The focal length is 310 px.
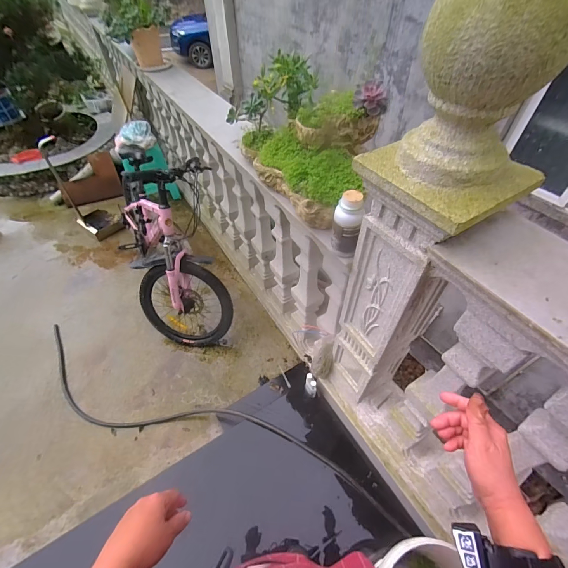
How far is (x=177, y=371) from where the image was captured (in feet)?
5.267

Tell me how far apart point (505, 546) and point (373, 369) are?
674 mm

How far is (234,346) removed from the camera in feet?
5.486

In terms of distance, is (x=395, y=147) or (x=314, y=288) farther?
(x=314, y=288)

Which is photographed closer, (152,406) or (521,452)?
(521,452)

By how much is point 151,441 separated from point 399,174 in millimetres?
1478

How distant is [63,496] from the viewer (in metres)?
1.264

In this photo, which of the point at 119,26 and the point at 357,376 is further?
the point at 119,26

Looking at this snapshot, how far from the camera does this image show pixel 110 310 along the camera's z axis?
180.8 centimetres

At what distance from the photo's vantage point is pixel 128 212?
6.442 ft

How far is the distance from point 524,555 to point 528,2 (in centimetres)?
60.4

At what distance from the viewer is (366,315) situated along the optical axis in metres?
0.913

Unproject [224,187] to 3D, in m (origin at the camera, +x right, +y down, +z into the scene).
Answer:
(-0.336, -0.550, 1.745)

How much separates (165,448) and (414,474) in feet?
3.367

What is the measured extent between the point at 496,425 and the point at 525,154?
7.675 ft

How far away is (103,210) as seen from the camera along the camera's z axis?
2375mm

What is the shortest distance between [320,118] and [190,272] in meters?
0.905

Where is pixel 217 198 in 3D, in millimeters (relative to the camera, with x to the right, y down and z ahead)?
(-410, -529, 1891)

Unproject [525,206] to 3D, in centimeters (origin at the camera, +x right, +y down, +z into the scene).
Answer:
(165.6, -52.9, 210.9)

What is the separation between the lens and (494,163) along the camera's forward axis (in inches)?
20.10

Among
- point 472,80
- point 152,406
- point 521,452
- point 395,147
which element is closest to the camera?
point 472,80

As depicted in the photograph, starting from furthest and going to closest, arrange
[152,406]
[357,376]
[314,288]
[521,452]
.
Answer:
1. [152,406]
2. [314,288]
3. [357,376]
4. [521,452]

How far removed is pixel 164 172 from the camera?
111.4cm
